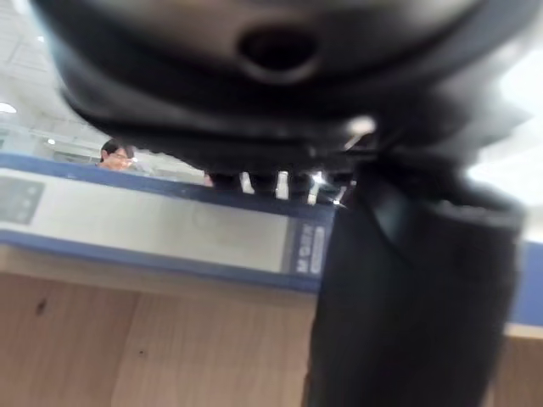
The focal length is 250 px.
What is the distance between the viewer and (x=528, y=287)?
113 millimetres

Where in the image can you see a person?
[114, 153]

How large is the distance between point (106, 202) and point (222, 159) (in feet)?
0.208

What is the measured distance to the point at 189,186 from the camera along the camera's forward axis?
10.8 cm

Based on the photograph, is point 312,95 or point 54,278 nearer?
point 312,95

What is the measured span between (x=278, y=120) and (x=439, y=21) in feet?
0.106

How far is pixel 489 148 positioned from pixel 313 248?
66mm

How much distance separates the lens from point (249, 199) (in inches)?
4.14

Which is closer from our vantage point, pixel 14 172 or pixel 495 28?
pixel 495 28

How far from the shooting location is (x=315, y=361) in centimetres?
7.0

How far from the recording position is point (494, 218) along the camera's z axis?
0.047 m

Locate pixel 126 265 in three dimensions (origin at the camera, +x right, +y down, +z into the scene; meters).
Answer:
(-0.061, 0.018, 0.099)

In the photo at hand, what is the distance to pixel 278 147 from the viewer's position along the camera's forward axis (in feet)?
0.210

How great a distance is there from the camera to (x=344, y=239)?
6.2cm

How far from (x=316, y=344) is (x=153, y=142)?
0.223 ft

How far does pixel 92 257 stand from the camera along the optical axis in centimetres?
9.8

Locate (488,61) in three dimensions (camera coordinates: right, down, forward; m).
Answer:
(0.037, -0.029, 0.045)
